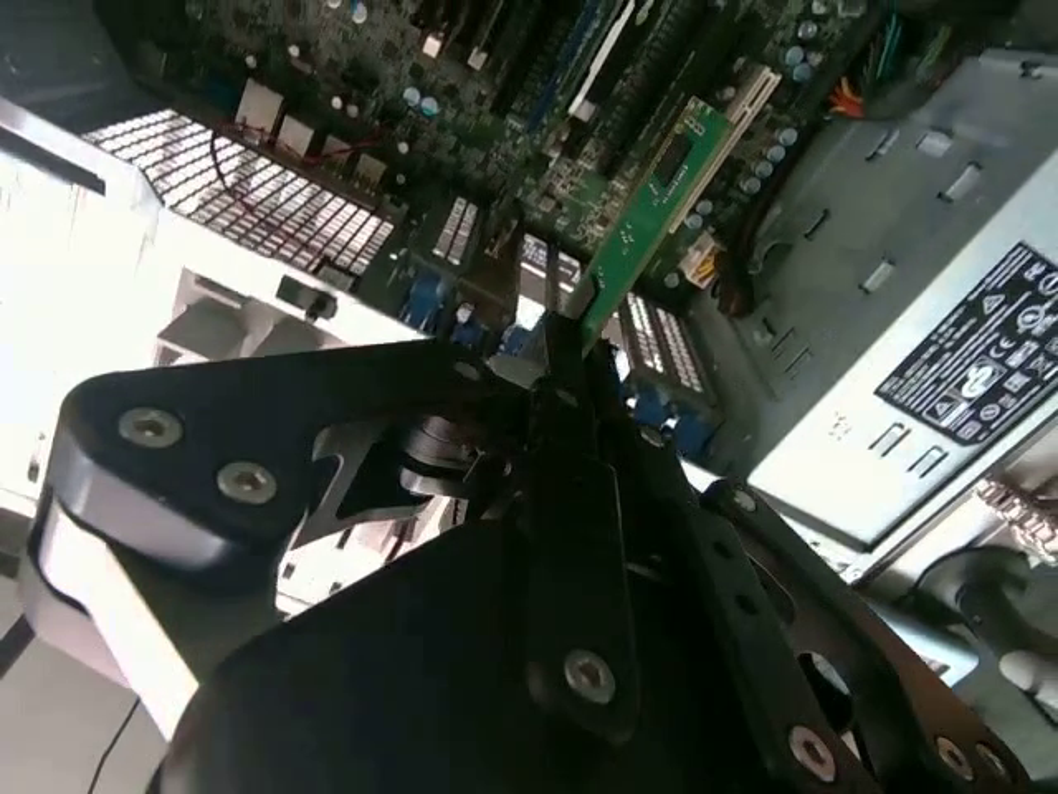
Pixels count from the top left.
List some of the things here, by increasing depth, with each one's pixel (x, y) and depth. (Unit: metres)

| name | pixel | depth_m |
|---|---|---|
| silver power supply unit | [900, 341] | 0.221 |
| green computer motherboard | [559, 116] | 0.260 |

